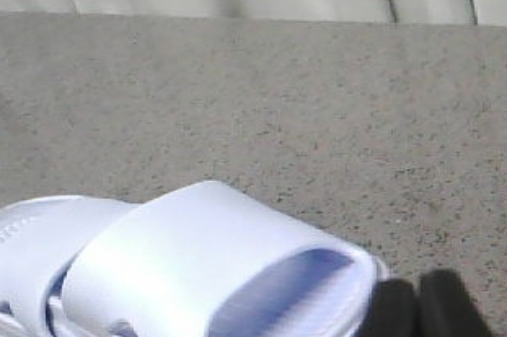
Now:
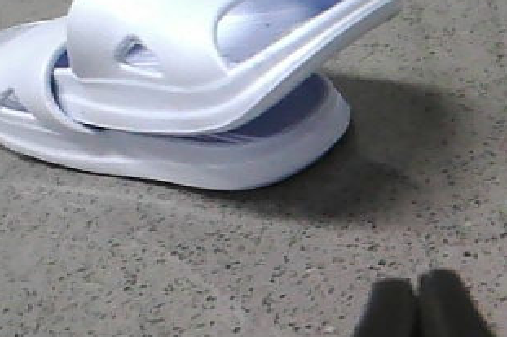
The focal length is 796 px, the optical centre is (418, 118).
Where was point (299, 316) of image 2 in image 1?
out of view
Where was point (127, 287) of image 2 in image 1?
out of view
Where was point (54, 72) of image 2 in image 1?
[49, 301]
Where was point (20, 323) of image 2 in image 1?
out of view
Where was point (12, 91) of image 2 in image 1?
[7, 306]
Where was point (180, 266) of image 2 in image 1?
out of view
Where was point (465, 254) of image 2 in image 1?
out of view
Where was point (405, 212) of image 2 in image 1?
out of view
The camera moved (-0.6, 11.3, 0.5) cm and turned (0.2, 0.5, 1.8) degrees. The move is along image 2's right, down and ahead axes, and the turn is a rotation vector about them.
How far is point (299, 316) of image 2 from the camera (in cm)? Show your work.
Same point in image 1: out of view, so can't triangulate
Estimated depth ≈ 28.3 cm
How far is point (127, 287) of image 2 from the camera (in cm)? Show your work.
Same point in image 1: out of view, so can't triangulate
Estimated depth ≈ 31.8 cm
